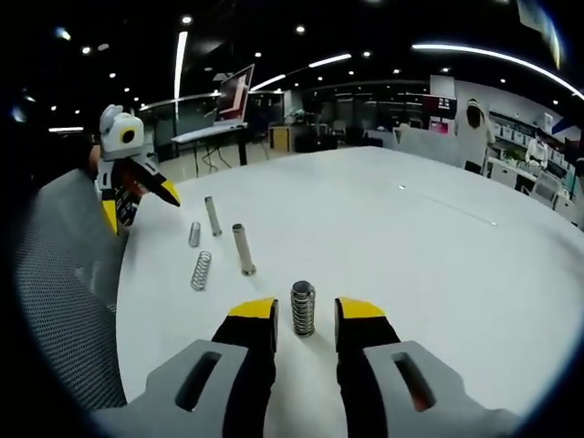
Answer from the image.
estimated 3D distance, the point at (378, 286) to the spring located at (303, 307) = 9.6 cm
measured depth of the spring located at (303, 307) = 11.6 cm
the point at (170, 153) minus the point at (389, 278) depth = 398.6 cm
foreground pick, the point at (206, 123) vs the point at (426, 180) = The point at (426, 180)
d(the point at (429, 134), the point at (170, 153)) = 548.9 cm
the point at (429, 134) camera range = 86.0 cm
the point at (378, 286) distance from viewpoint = 17.4 cm
